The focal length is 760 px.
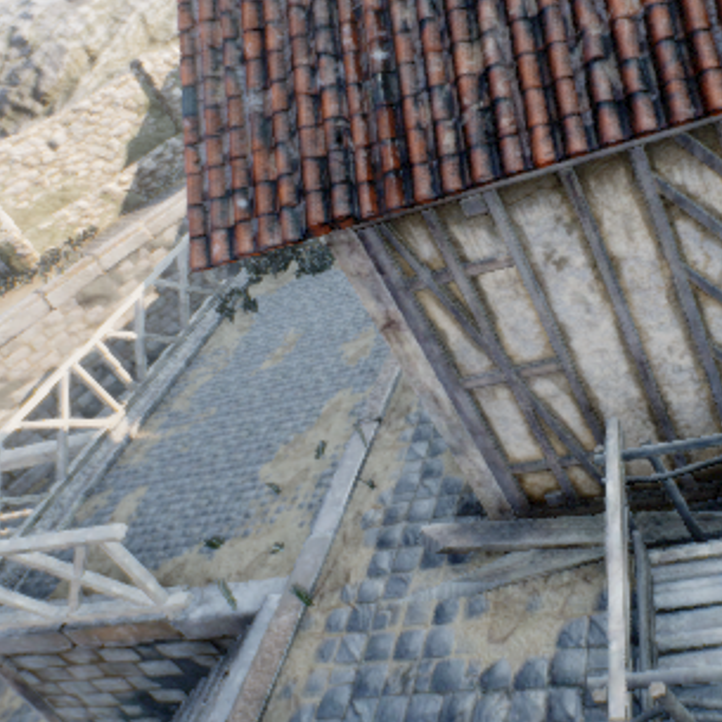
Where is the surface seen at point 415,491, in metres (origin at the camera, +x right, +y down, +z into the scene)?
(0.55, 1.15, 7.09)

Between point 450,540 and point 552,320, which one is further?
point 450,540

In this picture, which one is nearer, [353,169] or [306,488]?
[353,169]

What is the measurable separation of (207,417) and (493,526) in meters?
5.06

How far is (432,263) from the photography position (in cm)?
478

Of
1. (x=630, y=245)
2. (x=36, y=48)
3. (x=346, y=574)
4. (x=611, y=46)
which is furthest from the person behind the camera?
(x=36, y=48)

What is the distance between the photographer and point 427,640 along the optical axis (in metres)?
5.78

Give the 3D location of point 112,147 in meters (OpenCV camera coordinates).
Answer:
(-6.86, -6.18, 22.57)

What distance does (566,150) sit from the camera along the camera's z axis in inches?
151

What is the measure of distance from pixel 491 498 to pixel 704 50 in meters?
3.76

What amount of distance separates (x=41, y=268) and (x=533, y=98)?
18595mm

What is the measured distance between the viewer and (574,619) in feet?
17.2

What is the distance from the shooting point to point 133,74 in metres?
22.6

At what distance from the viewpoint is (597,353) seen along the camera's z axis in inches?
190

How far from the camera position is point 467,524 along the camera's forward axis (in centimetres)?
630

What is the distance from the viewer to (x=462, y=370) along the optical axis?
5288 mm

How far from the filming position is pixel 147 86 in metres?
22.9

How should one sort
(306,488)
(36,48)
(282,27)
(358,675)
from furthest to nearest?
(36,48), (306,488), (358,675), (282,27)

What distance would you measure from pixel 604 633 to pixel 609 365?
1.77 m

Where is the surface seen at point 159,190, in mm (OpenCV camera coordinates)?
(-5560, -4996, 22614)

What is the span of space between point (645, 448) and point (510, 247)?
5.03 ft

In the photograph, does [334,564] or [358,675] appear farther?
[334,564]

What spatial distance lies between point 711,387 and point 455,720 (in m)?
2.73
